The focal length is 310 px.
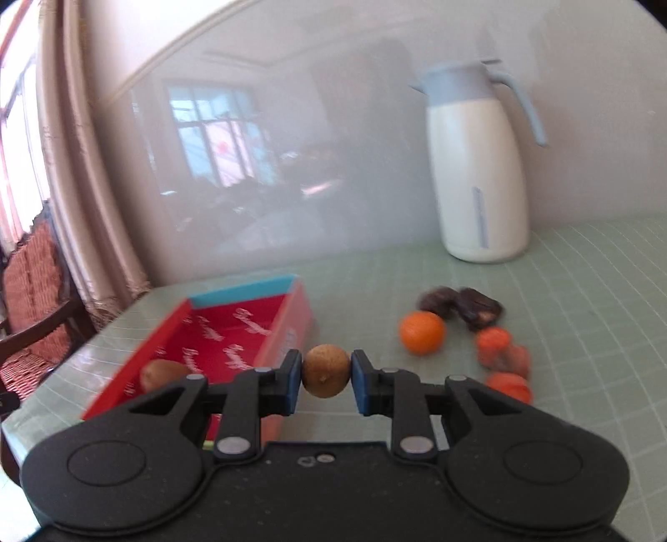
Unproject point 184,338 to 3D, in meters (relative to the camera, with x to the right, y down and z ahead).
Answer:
(-0.180, 0.071, 0.360)

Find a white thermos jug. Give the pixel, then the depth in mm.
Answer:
(480, 167), 319 mm

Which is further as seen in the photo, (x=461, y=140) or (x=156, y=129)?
(x=156, y=129)

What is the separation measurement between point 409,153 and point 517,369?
0.383 meters

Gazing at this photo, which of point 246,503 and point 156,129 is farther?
point 156,129

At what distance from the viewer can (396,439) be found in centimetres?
5.9

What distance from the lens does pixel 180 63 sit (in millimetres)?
479

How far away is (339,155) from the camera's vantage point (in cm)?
49.0

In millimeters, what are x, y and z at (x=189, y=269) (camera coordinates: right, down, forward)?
(-330, -31, 699)

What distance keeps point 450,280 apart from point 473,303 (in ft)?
0.349

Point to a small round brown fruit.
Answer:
[325,371]

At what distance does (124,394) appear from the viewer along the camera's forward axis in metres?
0.252

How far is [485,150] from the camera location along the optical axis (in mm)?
309

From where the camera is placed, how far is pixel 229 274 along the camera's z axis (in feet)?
2.189

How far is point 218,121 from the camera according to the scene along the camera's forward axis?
0.522 m

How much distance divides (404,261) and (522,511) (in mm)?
427

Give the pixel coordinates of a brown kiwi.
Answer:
(161, 373)

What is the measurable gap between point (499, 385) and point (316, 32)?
549 mm

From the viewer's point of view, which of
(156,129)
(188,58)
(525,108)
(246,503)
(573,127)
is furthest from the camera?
(156,129)

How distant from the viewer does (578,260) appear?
0.972 ft

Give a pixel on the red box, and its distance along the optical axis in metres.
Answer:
(234, 334), 0.380 metres
